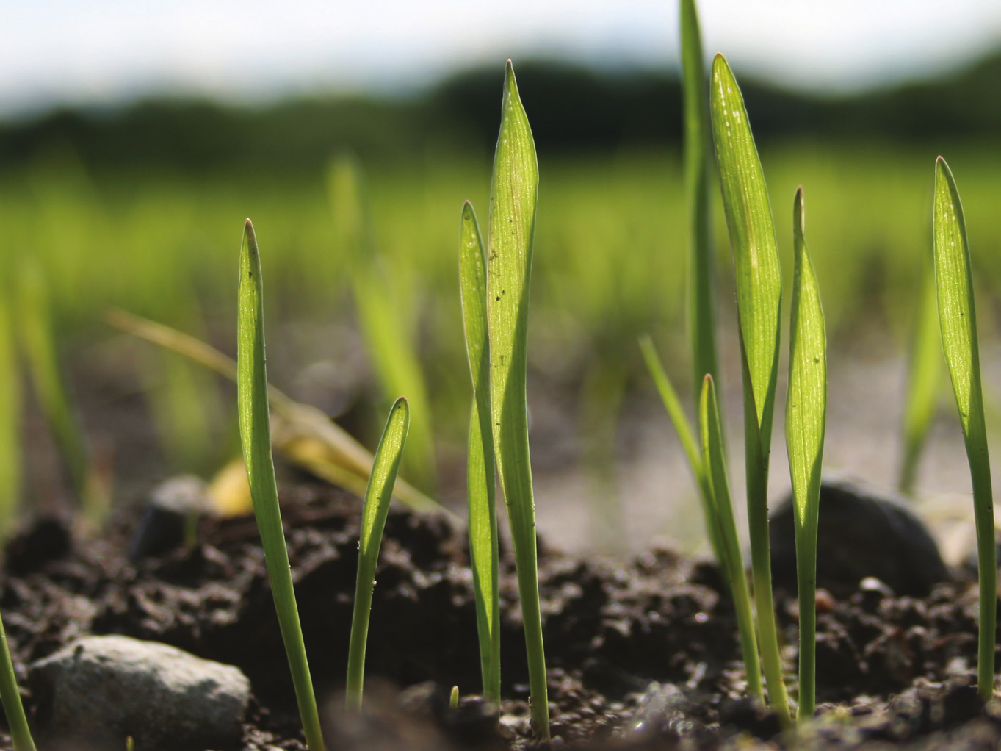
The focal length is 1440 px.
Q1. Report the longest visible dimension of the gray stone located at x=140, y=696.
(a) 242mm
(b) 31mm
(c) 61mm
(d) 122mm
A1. (b)

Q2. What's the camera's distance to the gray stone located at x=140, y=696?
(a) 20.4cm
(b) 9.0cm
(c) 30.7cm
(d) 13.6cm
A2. (a)

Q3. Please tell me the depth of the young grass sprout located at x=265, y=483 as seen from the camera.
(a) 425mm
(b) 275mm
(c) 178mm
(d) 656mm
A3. (c)

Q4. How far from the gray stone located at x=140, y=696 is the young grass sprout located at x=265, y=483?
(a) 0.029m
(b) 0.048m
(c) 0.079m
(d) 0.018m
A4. (b)

